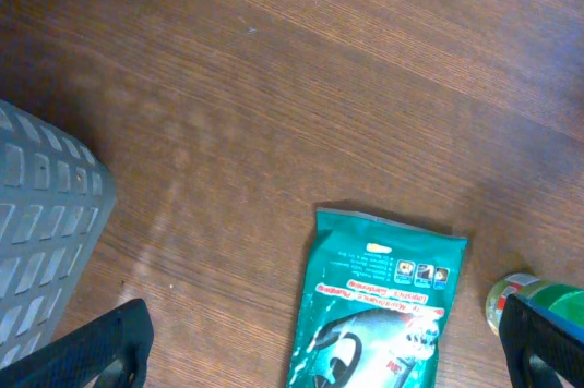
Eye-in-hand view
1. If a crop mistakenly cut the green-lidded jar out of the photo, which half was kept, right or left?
left
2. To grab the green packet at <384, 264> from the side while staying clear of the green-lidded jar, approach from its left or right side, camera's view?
left
